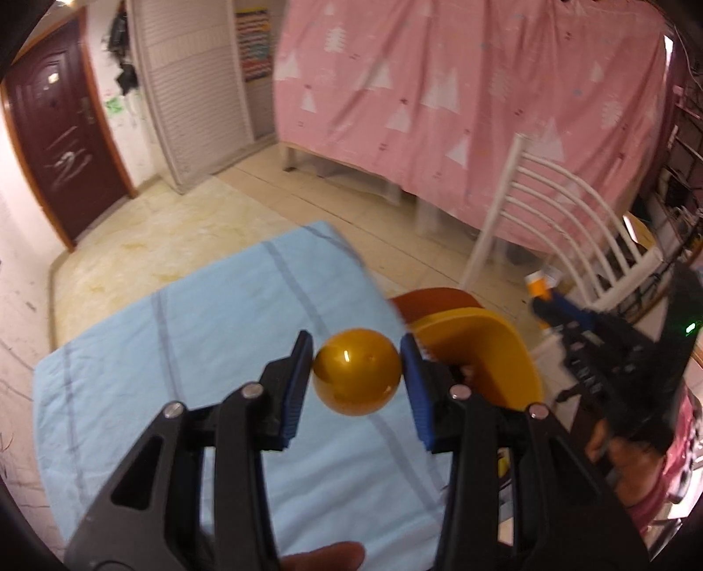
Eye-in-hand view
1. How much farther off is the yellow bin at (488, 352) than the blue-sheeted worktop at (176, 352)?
by 199 mm
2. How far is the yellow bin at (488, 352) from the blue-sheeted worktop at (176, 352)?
Just about 479 mm.
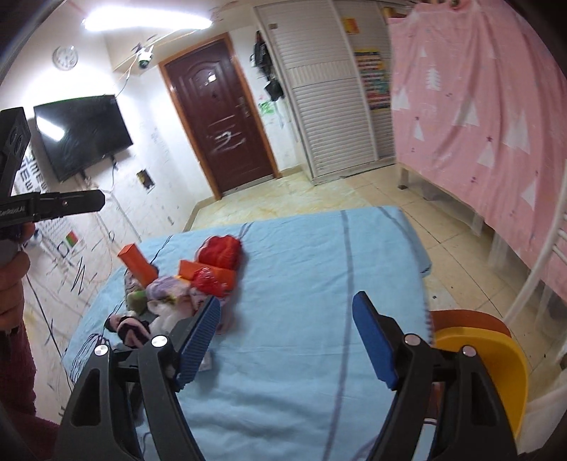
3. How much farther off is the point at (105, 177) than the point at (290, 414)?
by 988 mm
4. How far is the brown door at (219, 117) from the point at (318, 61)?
Just about 1334 mm.
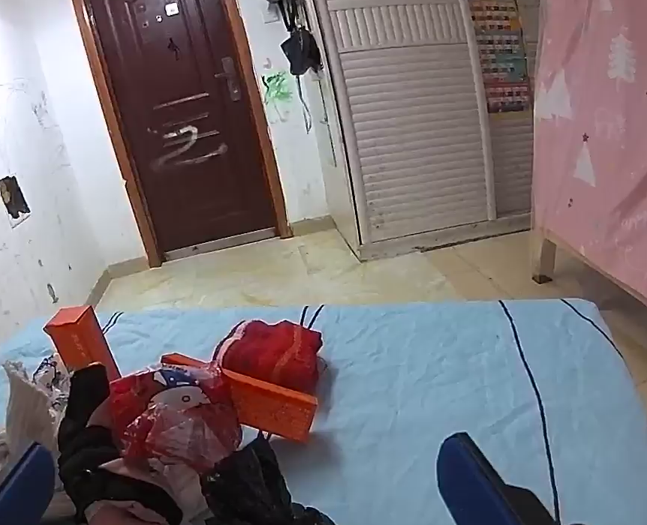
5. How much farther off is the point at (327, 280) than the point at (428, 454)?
by 1982 mm
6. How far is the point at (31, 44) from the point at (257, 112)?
Just about 1404 mm.
